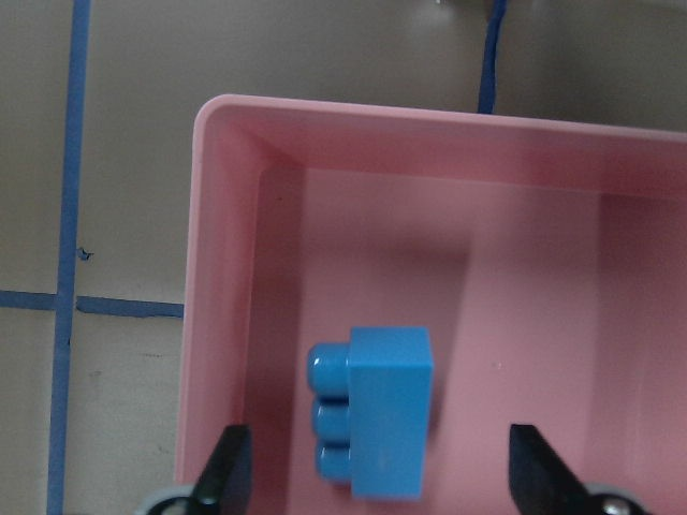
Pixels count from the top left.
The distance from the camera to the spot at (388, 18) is 303 mm.
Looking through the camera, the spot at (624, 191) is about 300 mm away.
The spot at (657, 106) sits 307 mm from the camera.
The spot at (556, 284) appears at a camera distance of 306 mm.
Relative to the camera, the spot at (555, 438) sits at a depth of 310 mm.
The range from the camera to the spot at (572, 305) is 307 mm.
